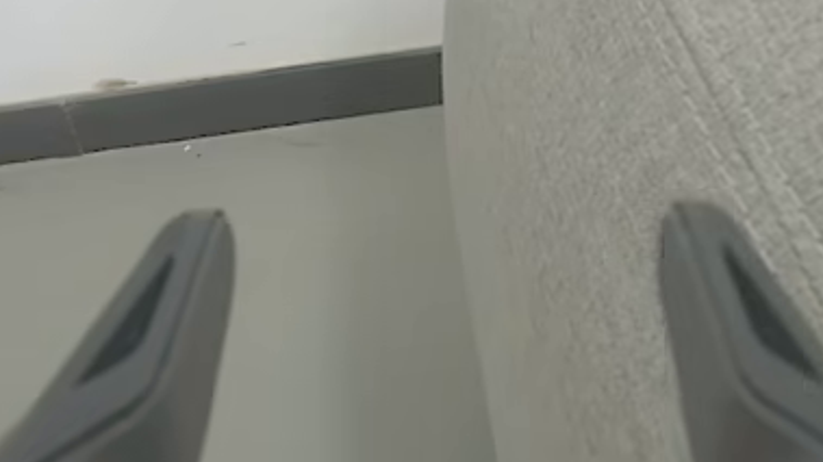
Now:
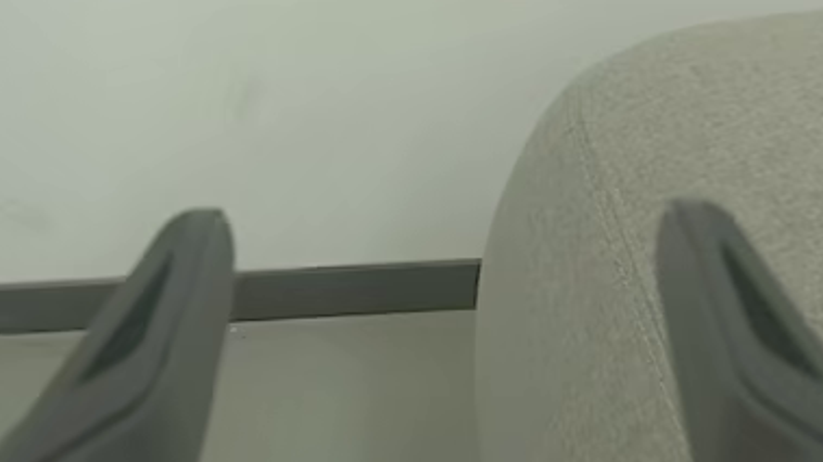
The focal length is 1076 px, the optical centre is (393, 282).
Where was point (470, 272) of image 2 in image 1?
[431, 62]
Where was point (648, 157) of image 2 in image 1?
out of view
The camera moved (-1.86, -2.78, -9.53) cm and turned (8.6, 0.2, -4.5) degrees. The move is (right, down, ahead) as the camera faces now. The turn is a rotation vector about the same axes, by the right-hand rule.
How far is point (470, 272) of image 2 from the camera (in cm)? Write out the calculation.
Same point in image 1: (431, 62)
Lens distortion: small
Corrected for the turn = (431, 62) rotated by (-8.6, -0.2, 4.5) degrees = (437, 230)
Parallax in y = 230 - 272 = -42 px
Pixels from centre = 230 - 282 = -52 px
Depth = (focal length × move down - pixels from centre × move ahead) / parallax = (1076 × (-2.78) - (-52) × (-9.53)) / (-42) = (-2991.28 - 495.56) / (-42) = -3486.84 / (-42) = 83.0 cm
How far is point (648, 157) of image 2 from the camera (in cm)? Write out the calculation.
Same point in image 1: out of view, so can't triangulate
Depth by eye ≈ 37.3 cm
